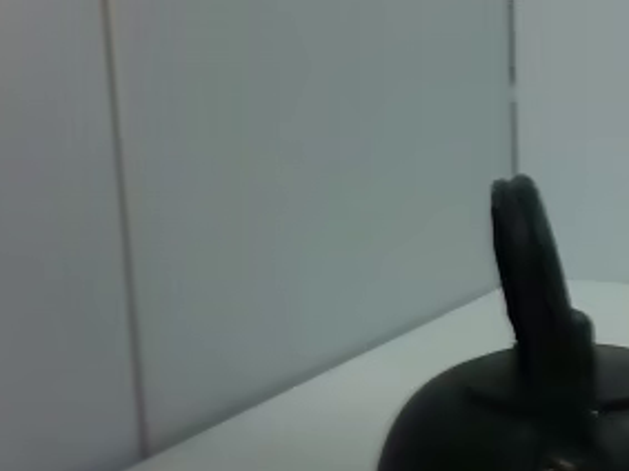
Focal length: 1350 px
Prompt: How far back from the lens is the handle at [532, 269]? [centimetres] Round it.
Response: The handle at [532, 269] has a depth from the camera of 42 centimetres.

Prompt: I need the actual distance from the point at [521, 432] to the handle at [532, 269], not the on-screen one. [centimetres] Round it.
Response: A string stretched from the point at [521, 432] to the handle at [532, 269] would measure 5 centimetres.

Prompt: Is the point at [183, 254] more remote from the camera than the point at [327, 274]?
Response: no

